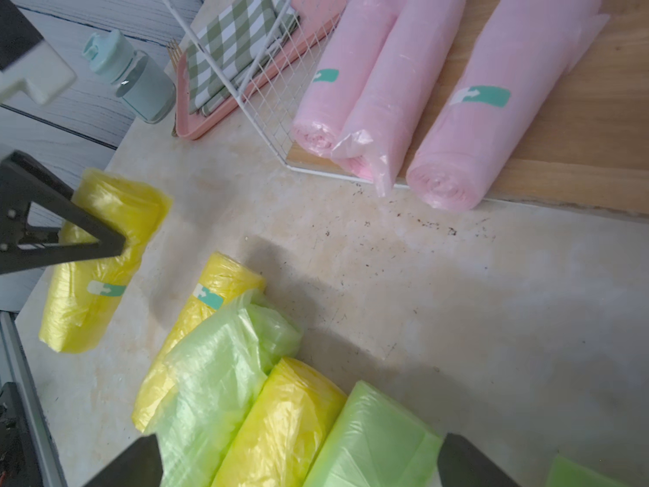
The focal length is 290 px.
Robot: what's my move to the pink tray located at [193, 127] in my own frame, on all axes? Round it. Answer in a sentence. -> In the end effector's own frame, reaching the pink tray takes a move of 15 centimetres to the left, 8 centimetres up and 38 centimetres forward.
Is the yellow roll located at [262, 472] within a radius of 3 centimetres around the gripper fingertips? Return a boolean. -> False
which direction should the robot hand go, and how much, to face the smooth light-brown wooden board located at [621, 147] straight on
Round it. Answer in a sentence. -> Depth aside, aligning with the smooth light-brown wooden board needs a move of 17 centimetres to the right and 8 centimetres up.
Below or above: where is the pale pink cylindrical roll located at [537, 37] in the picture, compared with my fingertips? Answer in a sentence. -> In the picture, the pale pink cylindrical roll located at [537, 37] is above the fingertips.
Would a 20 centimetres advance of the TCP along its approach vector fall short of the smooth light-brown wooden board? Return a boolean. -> False
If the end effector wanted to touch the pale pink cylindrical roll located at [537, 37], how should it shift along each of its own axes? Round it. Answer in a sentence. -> Measured from the fingertips in the end effector's frame, the pale pink cylindrical roll located at [537, 37] lies 12 centimetres to the right, 12 centimetres up and 12 centimetres forward.
